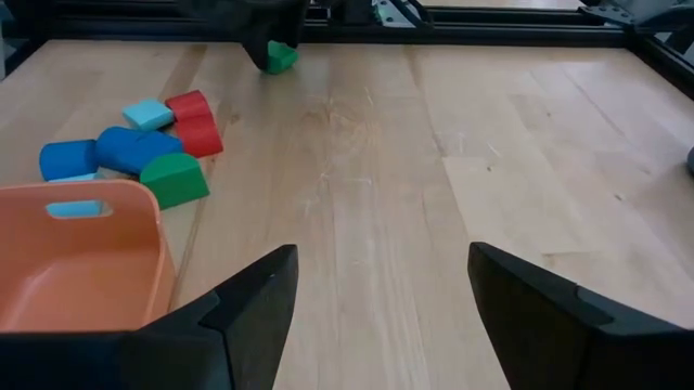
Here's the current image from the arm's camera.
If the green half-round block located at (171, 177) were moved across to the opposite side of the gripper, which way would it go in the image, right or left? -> right
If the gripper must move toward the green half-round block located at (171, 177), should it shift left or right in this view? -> left
